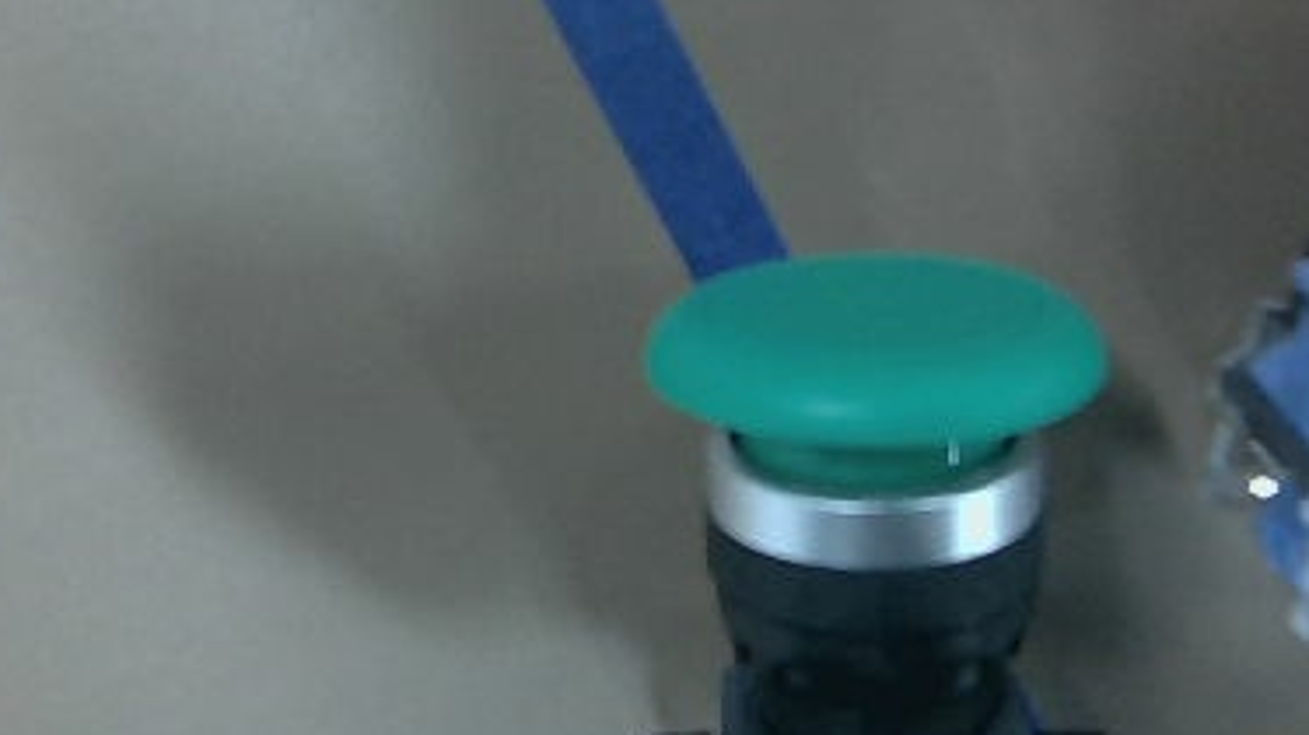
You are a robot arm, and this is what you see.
Q: How long is the green-capped button at (x=862, y=372) physically? (in inches) Digits only.
A: 1.6
Q: distance camera the green-capped button at (x=862, y=372)
(in inches) Digits only.
A: 5.3
